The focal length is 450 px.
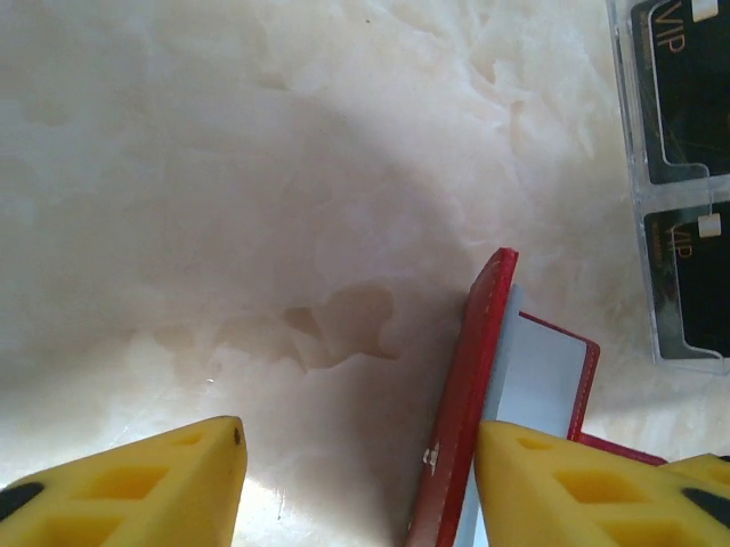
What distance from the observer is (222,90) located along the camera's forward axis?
121mm

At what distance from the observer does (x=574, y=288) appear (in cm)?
20.8

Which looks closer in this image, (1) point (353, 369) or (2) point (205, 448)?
(2) point (205, 448)

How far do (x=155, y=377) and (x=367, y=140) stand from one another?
0.095 meters

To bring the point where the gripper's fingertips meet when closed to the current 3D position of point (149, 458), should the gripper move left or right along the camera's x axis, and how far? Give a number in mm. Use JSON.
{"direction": "left", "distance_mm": 34}

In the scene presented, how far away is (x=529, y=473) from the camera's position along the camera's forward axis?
0.068 m

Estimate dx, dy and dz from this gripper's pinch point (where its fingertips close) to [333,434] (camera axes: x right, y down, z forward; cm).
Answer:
(-0.9, 1.8, 5.5)

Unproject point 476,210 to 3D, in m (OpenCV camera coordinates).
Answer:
(0.046, -0.026, 0.172)

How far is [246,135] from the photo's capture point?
12.5cm

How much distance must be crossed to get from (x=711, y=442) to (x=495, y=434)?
31.8cm

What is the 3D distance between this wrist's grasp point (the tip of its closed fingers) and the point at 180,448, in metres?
0.036

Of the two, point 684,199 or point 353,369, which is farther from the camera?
point 684,199

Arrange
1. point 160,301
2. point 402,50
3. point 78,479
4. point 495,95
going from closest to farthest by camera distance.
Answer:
point 78,479
point 160,301
point 402,50
point 495,95

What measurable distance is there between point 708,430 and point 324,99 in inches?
13.11

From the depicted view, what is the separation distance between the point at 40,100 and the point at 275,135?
5.6cm

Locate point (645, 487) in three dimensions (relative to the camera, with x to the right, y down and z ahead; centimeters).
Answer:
(4.1, 3.0, 6.4)

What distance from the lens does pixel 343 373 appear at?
14.8 centimetres

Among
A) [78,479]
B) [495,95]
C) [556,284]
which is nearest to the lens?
[78,479]

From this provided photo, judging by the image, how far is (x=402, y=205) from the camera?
6.08 inches

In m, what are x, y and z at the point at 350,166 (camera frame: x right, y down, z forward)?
(-0.002, -0.035, 0.143)

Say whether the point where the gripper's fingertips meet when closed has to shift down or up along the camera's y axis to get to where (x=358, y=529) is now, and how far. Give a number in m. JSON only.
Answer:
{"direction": "down", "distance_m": 0.055}

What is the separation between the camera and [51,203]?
10.4 cm

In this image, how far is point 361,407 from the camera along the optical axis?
15.3cm

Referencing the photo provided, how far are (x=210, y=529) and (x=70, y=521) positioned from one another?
0.023 metres

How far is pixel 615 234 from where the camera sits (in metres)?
0.222

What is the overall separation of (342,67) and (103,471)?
0.403ft
